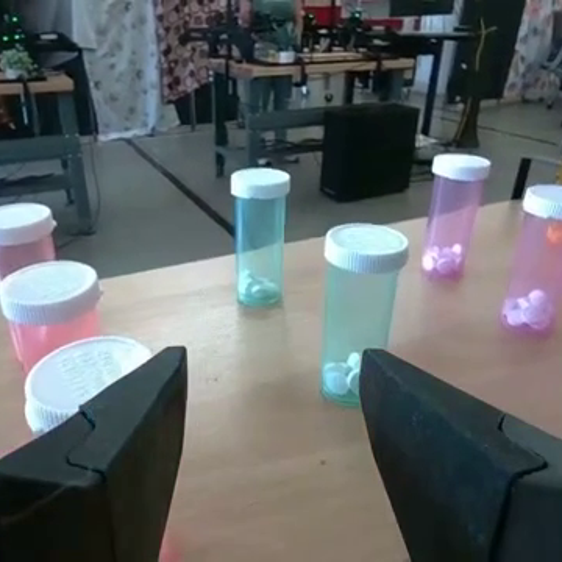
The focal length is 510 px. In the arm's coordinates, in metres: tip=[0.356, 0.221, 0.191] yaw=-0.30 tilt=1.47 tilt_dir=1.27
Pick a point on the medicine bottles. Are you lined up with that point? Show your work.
Medicine bottles: at (364, 313)
Spot straight below the gripper: (275, 550)
Offset right in the picture ≈ 0.032 m
Offset up in the picture ≈ 0.057 m
Picture right, in the arm's axes = (cos(yaw), sin(yaw)) = (cos(-0.30), sin(-0.30)) = (0.955, -0.296)
Picture up, in the arm's axes = (-sin(yaw), cos(yaw)) = (0.296, 0.955)
Move = offset right × picture right + offset up × picture up = 0.032 × (0.955, -0.296) + 0.057 × (0.296, 0.955) = (0.047, 0.045) m
New position = tip + move = (0.356, 0.221) + (0.047, 0.045) = (0.403, 0.266) m
Distance to move = √(0.047² + 0.045²) = 0.065 m
Lined up (within 0.02 m)? 0.065 ≥ 0.02, so no
